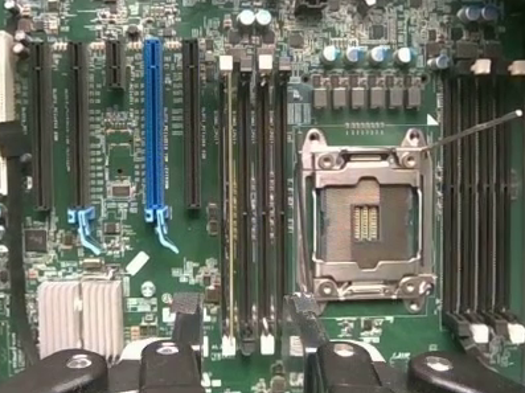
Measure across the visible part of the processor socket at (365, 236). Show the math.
True span ≈ 8.3 cm
Edges: (365, 147), (365, 298)
Span in pixels = 298 − 147 = 151 px
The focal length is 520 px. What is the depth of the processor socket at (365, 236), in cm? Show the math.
Distance = focal length × true span / span in pixels = 520 × 8.3 / 151 = 28.6 cm
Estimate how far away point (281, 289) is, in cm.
28.6
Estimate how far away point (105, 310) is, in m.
0.279
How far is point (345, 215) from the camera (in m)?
0.286
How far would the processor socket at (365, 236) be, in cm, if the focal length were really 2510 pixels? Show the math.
Distance = focal length × true span / span in pixels = 2510 × 8.3 / 151 = 138.0 cm
